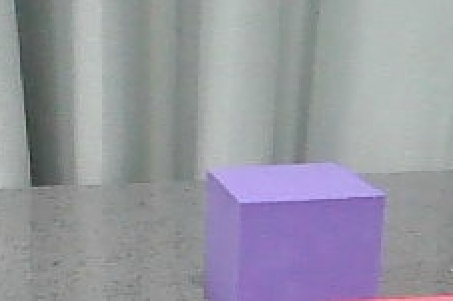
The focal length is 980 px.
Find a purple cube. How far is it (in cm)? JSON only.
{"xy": [292, 232], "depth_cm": 39.4}
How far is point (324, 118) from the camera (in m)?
0.70
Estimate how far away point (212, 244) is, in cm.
44.0
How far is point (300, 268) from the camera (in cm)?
40.0
